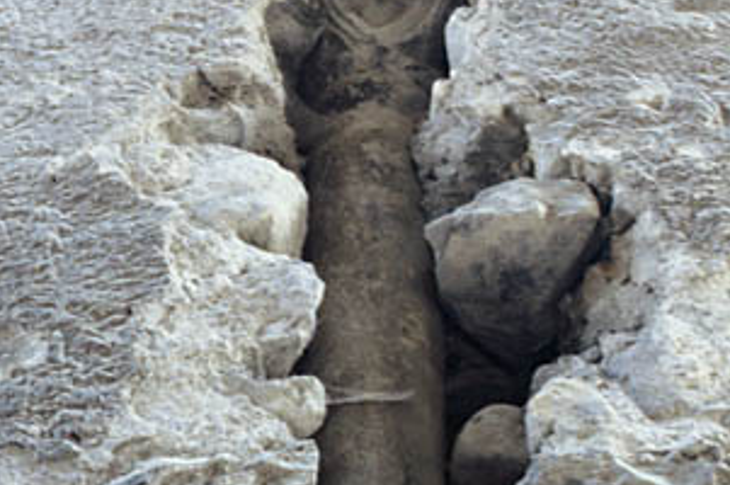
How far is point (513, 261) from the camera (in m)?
2.166
